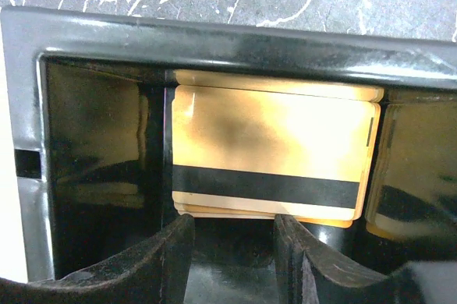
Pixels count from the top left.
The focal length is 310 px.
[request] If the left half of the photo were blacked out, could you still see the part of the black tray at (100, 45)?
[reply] no
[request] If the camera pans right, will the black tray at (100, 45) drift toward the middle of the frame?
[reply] no
